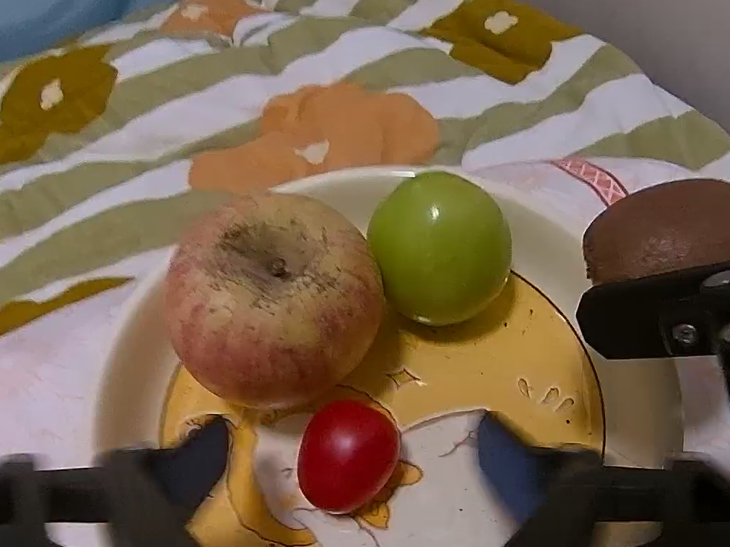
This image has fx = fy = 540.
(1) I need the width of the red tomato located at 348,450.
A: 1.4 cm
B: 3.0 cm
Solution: B: 3.0 cm
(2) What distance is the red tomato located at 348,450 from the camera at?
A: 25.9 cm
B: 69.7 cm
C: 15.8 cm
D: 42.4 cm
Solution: C: 15.8 cm
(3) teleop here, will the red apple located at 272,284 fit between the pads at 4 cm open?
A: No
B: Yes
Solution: A: No
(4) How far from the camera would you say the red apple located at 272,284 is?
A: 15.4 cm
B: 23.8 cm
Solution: A: 15.4 cm
